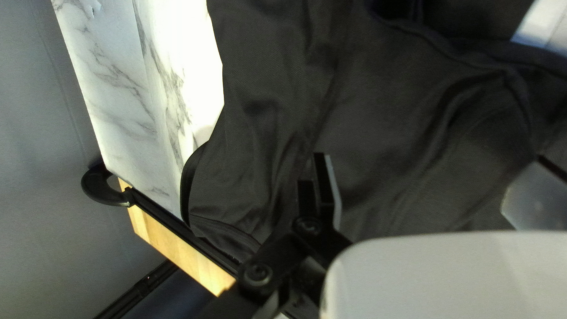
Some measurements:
Pixel column 510, row 107 is at a depth of 15.3 cm.
Pixel column 405, row 98 is at a depth of 17.5 cm.
Pixel column 377, row 283 is at a depth of 6.7 cm.
Pixel column 416, row 297 is at a depth of 6.4 cm.
